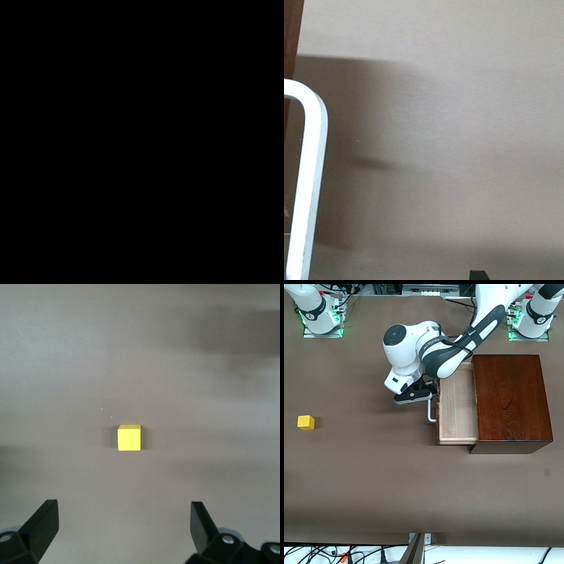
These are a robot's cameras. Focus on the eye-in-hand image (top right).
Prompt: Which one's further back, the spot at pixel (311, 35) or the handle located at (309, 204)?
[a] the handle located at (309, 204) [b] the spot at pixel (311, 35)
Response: [b] the spot at pixel (311, 35)

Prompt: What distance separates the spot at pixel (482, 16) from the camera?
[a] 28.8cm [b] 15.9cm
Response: [a] 28.8cm

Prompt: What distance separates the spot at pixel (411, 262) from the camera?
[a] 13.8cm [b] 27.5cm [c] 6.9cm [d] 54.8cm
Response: [b] 27.5cm

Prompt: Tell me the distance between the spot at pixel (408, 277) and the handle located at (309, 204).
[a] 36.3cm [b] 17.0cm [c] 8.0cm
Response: [b] 17.0cm

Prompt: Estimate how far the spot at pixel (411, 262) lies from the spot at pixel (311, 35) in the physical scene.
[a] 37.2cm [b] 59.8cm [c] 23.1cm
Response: [c] 23.1cm

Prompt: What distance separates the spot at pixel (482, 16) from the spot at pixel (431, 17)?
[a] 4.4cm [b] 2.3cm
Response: [a] 4.4cm

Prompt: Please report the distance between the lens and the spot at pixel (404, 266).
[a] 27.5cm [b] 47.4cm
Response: [a] 27.5cm

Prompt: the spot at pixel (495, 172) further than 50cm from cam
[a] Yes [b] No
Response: [b] No

